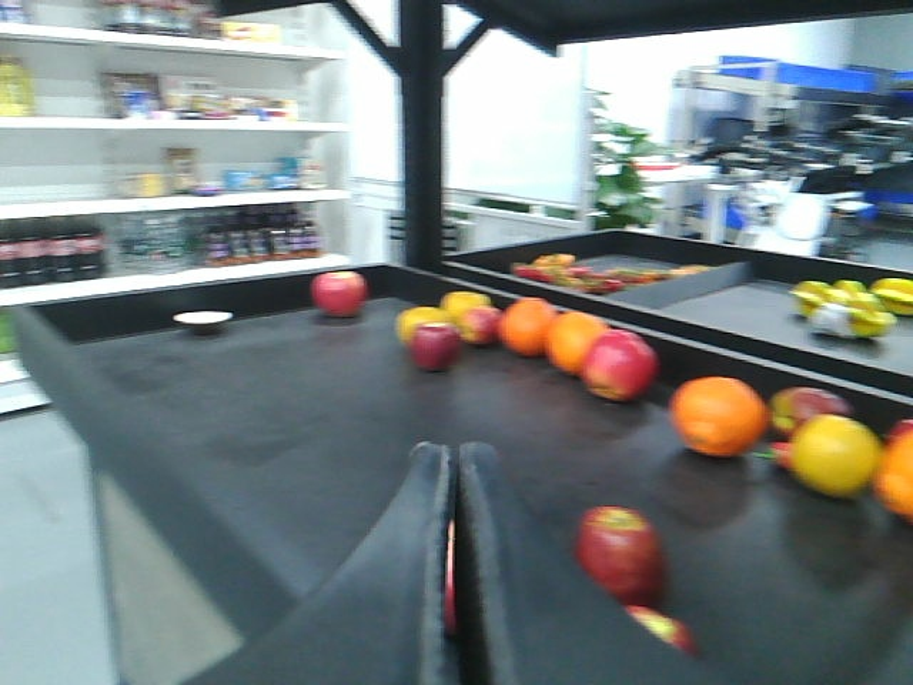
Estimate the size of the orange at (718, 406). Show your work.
Actual size ≈ 8.7 cm
Edge pixels: (718, 377), (718, 455)
Apparent size = 455 - 377 = 78 px
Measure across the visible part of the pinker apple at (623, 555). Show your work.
Actual size ≈ 6.2 cm
Edge pixels: (577, 552), (664, 558)
Apparent size = √((664 - 577)² + (558 - 552)²) = 87 px
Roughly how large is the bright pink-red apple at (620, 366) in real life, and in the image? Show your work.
Actual size ≈ 9.5 cm
Edge pixels: (603, 395), (639, 335)
Apparent size = √((639 - 603)² + (395 - 335)²) = 70 px
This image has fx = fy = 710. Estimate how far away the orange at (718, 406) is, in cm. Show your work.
Depth = focal length · actual size / apparent size = 710 · 8.7 / 78 = 79.2 cm
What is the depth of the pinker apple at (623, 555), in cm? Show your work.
Depth = focal length · actual size / apparent size = 710 · 6.2 / 87 = 50.6 cm
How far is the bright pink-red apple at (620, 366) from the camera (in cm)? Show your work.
Depth = focal length · actual size / apparent size = 710 · 9.5 / 70 = 96.4 cm
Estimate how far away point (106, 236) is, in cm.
281.7
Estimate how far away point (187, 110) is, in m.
2.863
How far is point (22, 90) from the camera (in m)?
2.432
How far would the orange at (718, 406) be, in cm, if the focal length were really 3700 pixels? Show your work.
Depth = focal length · actual size / apparent size = 3700 · 8.7 / 78 = 412.7 cm
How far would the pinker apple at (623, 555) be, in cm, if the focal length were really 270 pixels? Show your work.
Depth = focal length · actual size / apparent size = 270 · 6.2 / 87 = 19.2 cm
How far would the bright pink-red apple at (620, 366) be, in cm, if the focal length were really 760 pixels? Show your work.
Depth = focal length · actual size / apparent size = 760 · 9.5 / 70 = 103.1 cm
